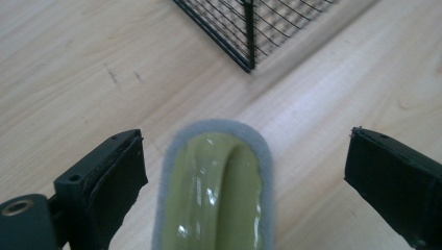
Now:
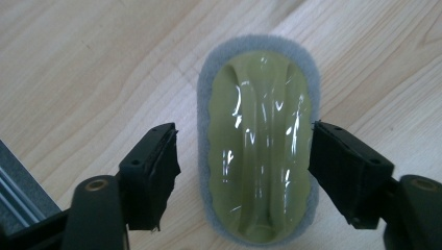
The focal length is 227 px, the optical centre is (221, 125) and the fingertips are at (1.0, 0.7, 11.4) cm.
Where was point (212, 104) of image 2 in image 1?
[172, 177]
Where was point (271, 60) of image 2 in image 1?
[218, 142]
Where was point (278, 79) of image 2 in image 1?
[218, 159]
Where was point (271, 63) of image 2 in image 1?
[217, 144]
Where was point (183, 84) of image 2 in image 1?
[158, 157]
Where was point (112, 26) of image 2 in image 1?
[108, 107]
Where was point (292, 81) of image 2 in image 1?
[238, 161]
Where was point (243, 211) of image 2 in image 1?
out of view
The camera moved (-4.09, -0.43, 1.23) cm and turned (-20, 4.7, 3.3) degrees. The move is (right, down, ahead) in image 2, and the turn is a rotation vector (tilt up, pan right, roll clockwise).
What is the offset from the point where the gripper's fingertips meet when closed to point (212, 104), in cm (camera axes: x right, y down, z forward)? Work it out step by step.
In image 1: (172, 177)
Lens distortion: small
With the camera's turn undone = (172, 177) rotated by (20, -4.7, -3.3) degrees = (154, 100)
Parallax in x = 154 − 212 = -58 px
Pixels from centre = 154 − 221 = -67 px
Depth = (focal length × move right − pixels from centre × move ahead) ÷ parallax = (227 × (-4.09) − (-67) × 1.23) ÷ (-58) = (-928.43 − (-82.41)) ÷ (-58) = -846.02 ÷ (-58) = 14.6 cm
Right of the camera = (x − centre x) × depth ÷ focal length = (212 − 221) × 14.6 ÷ 227 = -0.6 cm
Down from the camera = (y − centre y) × depth ÷ focal length = (104 − 125) × 14.6 ÷ 227 = -1.4 cm
Offset = (right, down, depth) − fingertips = (-0.6, -1.4, 14.6) − (1.0, 0.7, 11.4) = (-1.6, -2.1, 3.2) cm
Between the fingers? no
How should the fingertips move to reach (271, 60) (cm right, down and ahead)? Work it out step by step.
In image 1: (218, 142)
Lens distortion: small
With the camera's turn undone = (218, 142) rotated by (20, -4.7, -3.3) degrees = (197, 62)
Parallax in x = 197 − 271 = -74 px
Pixels from centre = 197 − 221 = -24 px
Depth = (focal length × move right − pixels from centre × move ahead) ÷ parallax = (227 × (-4.09) − (-24) × 1.23) ÷ (-74) = (-928.43 − (-29.52)) ÷ (-74) = -898.91 ÷ (-74) = 12.1 cm
Right of the camera = (x − centre x) × depth ÷ focal length = (271 − 221) × 12.1 ÷ 227 = 2.7 cm
Down from the camera = (y − centre y) × depth ÷ focal length = (60 − 125) × 12.1 ÷ 227 = -3.5 cm
Offset = (right, down, depth) − fingertips = (2.7, -3.5, 12.1) − (1.0, 0.7, 11.4) = (1.7, -4.2, 0.7) cm
Between the fingers? no
